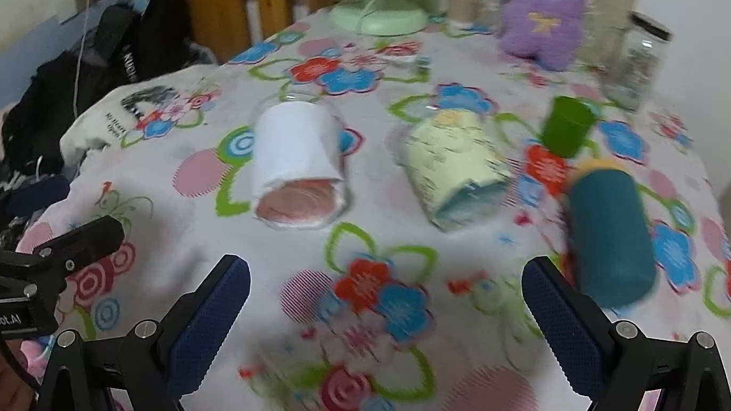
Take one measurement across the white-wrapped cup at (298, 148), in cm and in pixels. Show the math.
Real size ≈ 9.2 cm
Endpoints: (297, 100), (301, 228)
Size in the image = √((301 − 297)² + (228 − 100)²) = 128 px
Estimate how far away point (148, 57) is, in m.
0.699
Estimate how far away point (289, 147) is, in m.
0.200
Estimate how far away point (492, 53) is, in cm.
47.1
